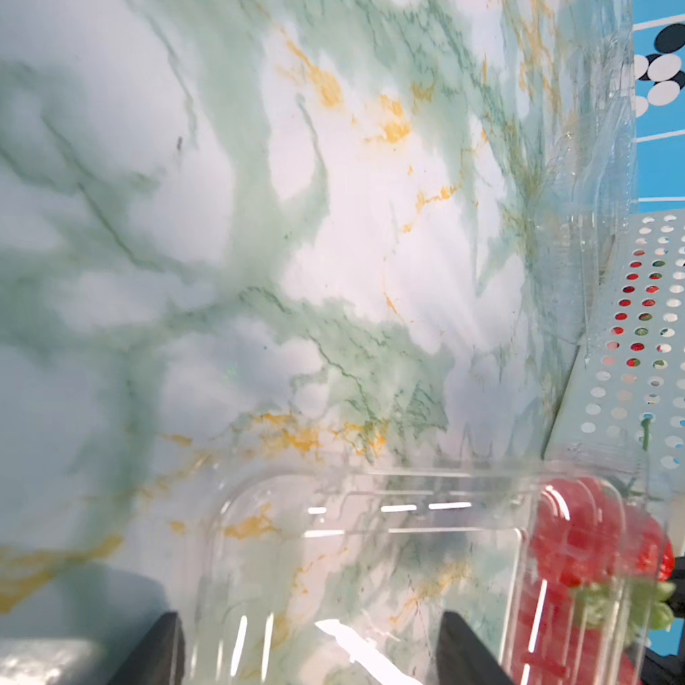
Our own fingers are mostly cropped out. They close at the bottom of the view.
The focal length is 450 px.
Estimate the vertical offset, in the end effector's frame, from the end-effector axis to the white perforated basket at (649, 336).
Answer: 3.8 cm down
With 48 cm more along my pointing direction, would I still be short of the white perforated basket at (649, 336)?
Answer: nope
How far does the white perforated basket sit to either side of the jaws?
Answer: 26.0 cm right
